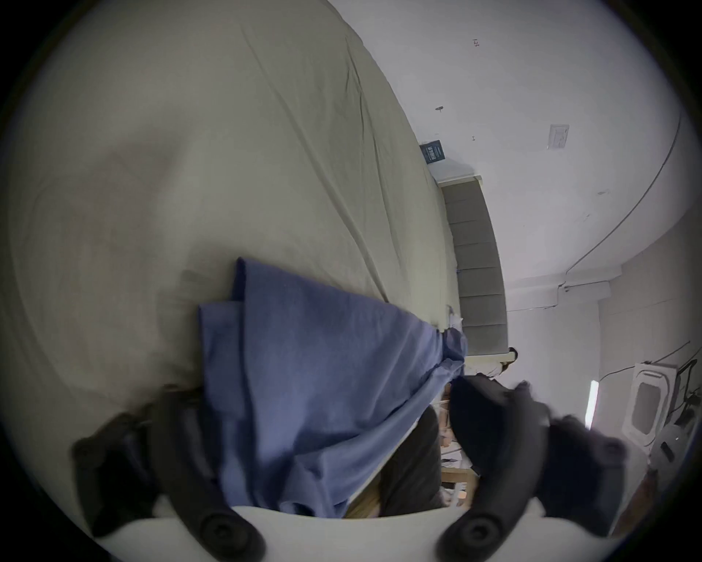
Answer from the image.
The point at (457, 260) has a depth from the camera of 112 centimetres.
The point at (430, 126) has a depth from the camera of 89 centimetres.
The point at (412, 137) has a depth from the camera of 75 centimetres.
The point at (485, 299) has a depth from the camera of 100 centimetres.
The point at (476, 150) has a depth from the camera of 99 centimetres.
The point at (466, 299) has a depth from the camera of 105 centimetres.
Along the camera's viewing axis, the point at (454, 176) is 125 centimetres out.
